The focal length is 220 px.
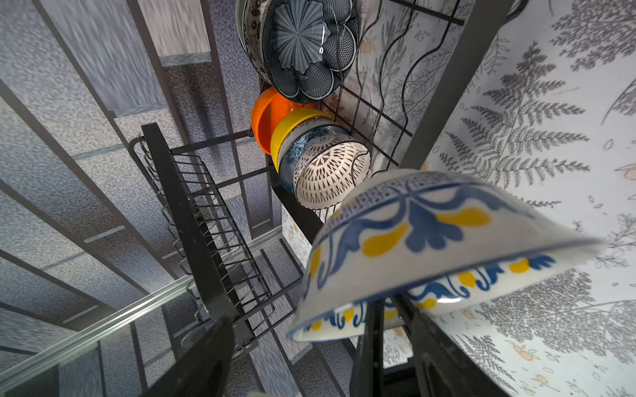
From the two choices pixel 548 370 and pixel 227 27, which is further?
pixel 227 27

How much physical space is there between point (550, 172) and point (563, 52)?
0.08m

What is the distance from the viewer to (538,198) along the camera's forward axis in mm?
185

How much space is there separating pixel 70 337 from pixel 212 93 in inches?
30.51

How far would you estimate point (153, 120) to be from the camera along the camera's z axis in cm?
41.4

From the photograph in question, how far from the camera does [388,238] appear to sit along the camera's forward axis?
0.08 m

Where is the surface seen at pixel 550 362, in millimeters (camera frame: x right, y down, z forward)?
(235, 156, 227)

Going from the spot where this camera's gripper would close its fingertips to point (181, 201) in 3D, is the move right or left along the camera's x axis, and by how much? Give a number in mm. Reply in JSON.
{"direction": "left", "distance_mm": 143}

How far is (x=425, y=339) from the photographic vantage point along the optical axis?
3.55 inches

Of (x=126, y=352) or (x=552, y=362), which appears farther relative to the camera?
(x=126, y=352)

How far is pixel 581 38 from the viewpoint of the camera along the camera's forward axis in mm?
139

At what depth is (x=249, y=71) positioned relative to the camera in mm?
457

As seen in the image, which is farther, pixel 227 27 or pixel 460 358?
pixel 227 27

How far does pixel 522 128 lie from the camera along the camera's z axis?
0.18 m

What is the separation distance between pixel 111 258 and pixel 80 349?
331 mm

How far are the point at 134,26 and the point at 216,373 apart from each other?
17.53 inches

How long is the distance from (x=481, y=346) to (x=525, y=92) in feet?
0.95

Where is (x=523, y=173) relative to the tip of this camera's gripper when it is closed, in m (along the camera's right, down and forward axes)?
(0.170, -0.072, 0.092)

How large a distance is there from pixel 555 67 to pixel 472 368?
19.4 cm

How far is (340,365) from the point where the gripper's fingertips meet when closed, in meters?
0.73

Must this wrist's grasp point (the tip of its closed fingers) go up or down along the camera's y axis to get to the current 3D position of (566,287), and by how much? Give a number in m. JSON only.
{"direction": "down", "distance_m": 0.020}

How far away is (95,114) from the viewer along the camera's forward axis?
14.20 inches

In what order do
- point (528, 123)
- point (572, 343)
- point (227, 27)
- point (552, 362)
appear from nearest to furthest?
point (528, 123), point (572, 343), point (552, 362), point (227, 27)

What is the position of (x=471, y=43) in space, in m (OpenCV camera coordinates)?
(0.099, -0.096, 0.146)

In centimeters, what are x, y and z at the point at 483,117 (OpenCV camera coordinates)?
(14.4, -6.8, 19.6)

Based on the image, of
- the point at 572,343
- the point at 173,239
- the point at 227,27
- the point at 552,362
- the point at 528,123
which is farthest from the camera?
the point at 173,239

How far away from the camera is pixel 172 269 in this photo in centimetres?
70.8
